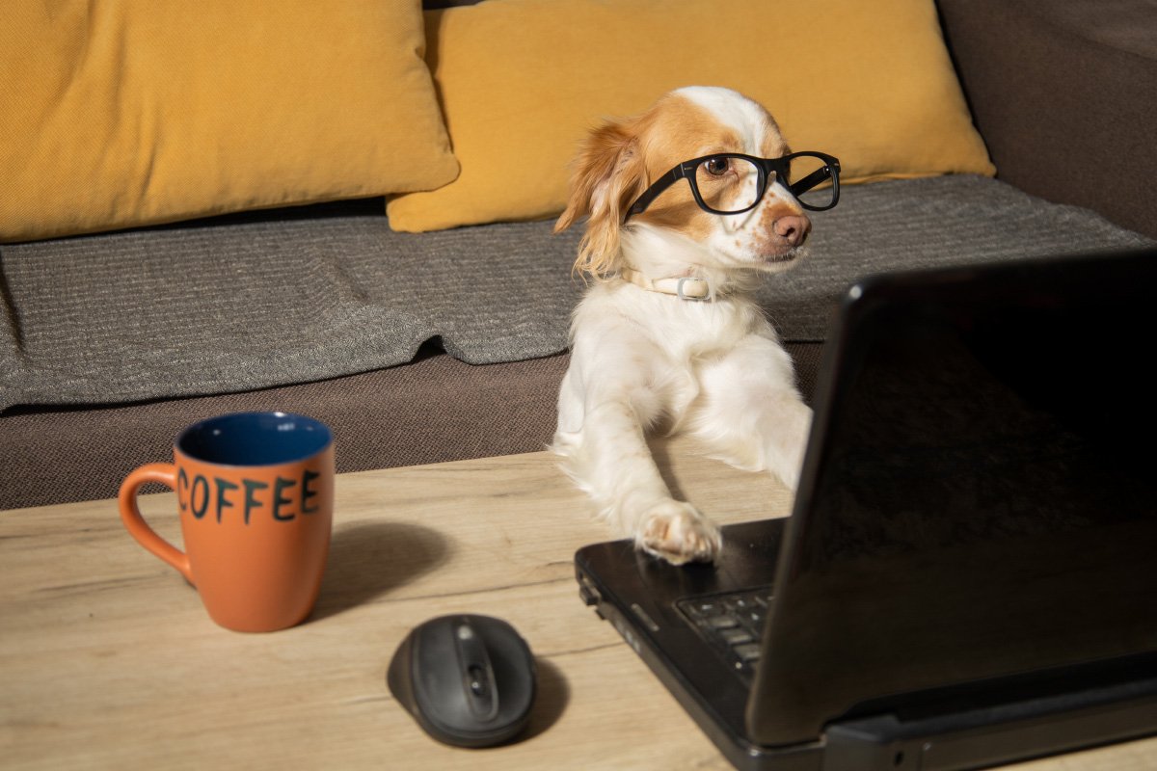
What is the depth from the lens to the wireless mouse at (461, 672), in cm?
67.9
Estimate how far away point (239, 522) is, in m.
0.757
